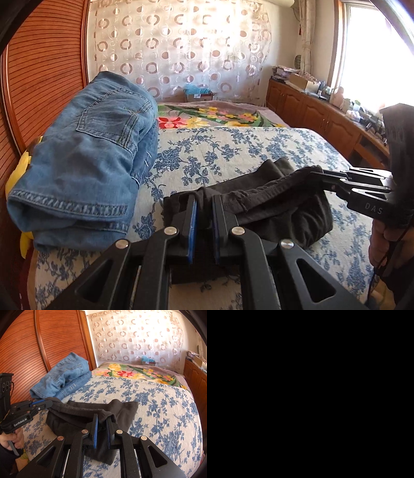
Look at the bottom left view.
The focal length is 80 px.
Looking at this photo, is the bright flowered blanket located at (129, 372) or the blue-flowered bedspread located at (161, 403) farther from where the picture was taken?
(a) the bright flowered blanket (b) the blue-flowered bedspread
(a)
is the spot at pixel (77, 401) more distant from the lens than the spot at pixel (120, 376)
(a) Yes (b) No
(b)
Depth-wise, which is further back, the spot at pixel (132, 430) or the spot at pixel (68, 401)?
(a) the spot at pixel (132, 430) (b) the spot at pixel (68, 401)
(b)
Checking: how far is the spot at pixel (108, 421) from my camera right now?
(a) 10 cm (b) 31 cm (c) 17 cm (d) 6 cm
(a)
